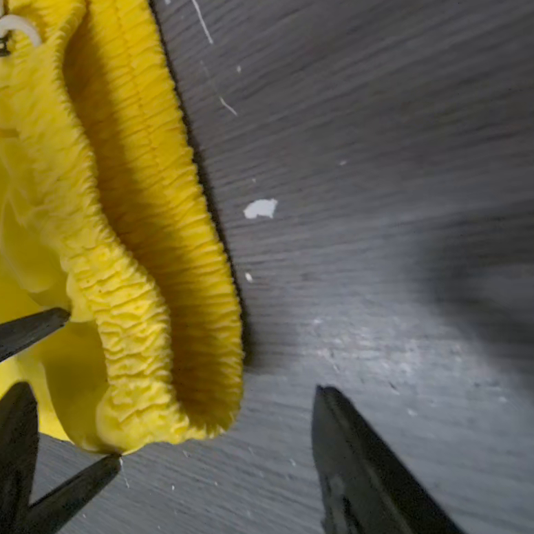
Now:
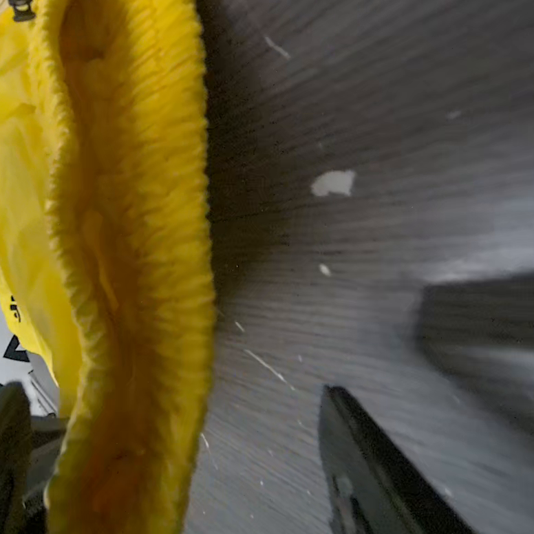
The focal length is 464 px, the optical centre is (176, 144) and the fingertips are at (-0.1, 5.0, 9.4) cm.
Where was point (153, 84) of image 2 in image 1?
[137, 124]
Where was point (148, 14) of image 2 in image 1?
[127, 71]
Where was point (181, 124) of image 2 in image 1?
[173, 155]
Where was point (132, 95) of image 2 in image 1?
[115, 131]
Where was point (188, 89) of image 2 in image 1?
[175, 129]
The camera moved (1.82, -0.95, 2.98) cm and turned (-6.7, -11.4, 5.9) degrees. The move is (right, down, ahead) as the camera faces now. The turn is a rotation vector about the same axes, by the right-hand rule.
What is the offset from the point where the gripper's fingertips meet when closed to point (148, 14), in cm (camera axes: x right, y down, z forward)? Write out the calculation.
In image 1: (127, 71)
Lens distortion: small
Without the rotation = (127, 71) rotated by (6.7, 11.4, -5.9) degrees = (209, 15)
Shift in x = 209 - 148 = 61 px
Pixels from centre = 209 - 176 = 33 px
Depth = (focal length * move right - pixels from centre * move ahead) / shift = (464 * 1.82 - 33 * 2.98) / 61 = (844.48 - 98.34) / 61 = 746.14 / 61 = 12.2 cm
Right of the camera ~ -0.7 cm
Down from the camera ~ -3.2 cm
From the fingertips = (right, down, depth) - fingertips = (-0.7, -3.2, 12.2) - (-0.1, 5.0, 9.4) = (-0.6, -8.2, 2.8) cm
Between the fingers? no
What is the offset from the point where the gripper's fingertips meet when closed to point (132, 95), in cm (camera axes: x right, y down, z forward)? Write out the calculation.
In image 1: (115, 131)
Lens distortion: small
Without the rotation = (115, 131) rotated by (6.7, 11.4, -5.9) degrees = (204, 78)
Shift in x = 204 - 132 = 72 px
Pixels from centre = 204 - 176 = 28 px
Depth = (focal length * move right - pixels from centre * move ahead) / shift = (464 * 1.82 - 28 * 2.98) / 72 = (844.48 - 83.44) / 72 = 761.04 / 72 = 10.6 cm
Right of the camera = (x - centre x) * depth / focal length = (132 - 176) * 10.6 / 464 = -1.0 cm
Down from the camera = (y - centre y) * depth / focal length = (95 - 144) * 10.6 / 464 = -1.1 cm
From the fingertips = (right, down, depth) - fingertips = (-1.0, -1.1, 10.6) - (-0.1, 5.0, 9.4) = (-0.9, -6.1, 1.2) cm
Between the fingers? no
